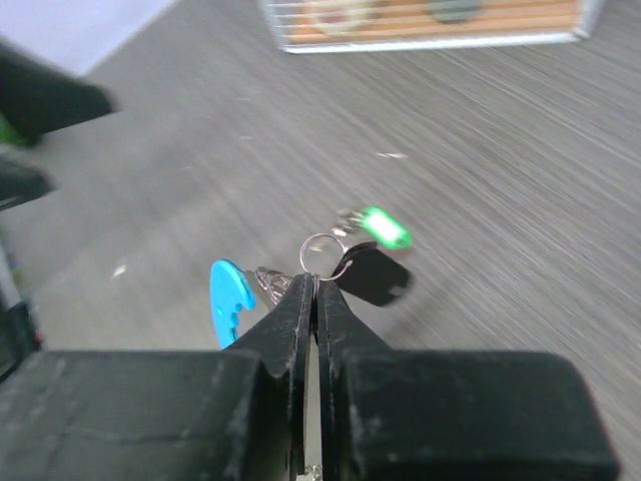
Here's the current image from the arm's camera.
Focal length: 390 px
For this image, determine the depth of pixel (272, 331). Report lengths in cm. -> 9.1 centimetres.
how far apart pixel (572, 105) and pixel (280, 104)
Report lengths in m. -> 0.274 metres.
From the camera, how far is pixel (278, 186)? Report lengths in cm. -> 38.0 centimetres.
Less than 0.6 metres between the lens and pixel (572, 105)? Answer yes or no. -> Yes.
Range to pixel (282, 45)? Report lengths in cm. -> 43.8 centimetres.
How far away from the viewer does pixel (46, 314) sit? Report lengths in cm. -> 39.7 centimetres.
